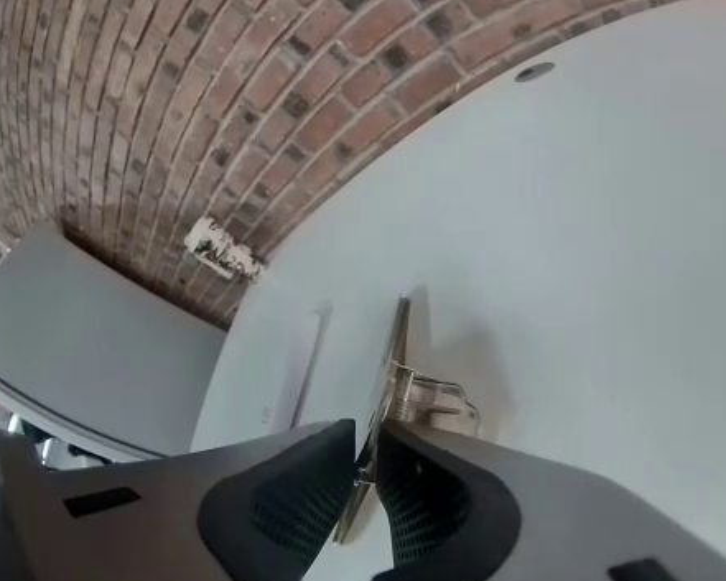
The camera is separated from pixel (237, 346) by 0.445 m.
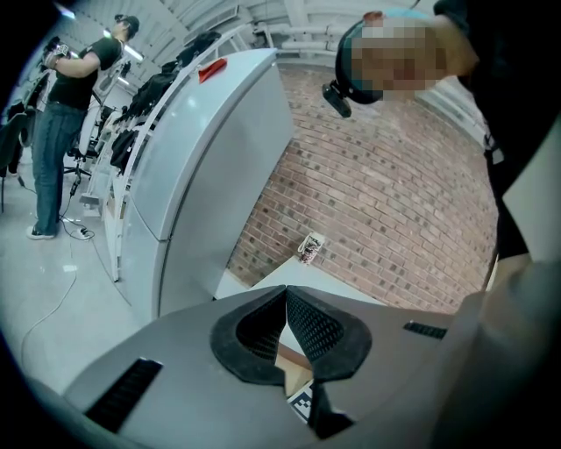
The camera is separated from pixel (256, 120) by 0.471 m.
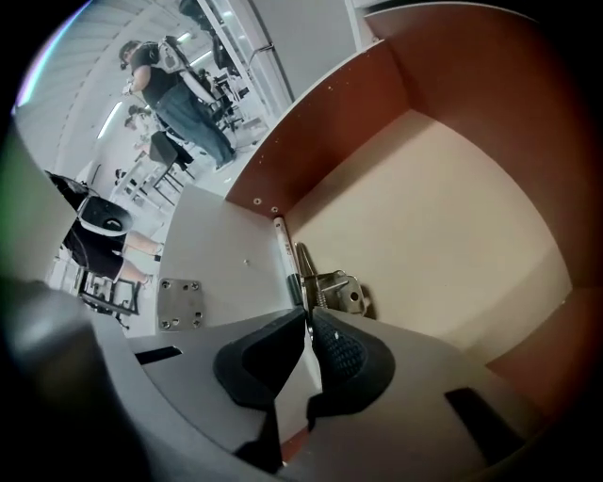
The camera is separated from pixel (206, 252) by 0.115 m.
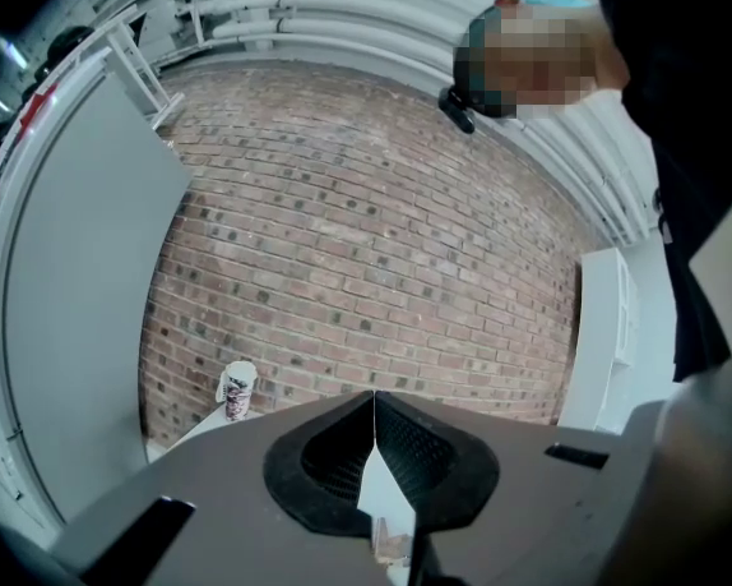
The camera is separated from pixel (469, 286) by 0.721 m.
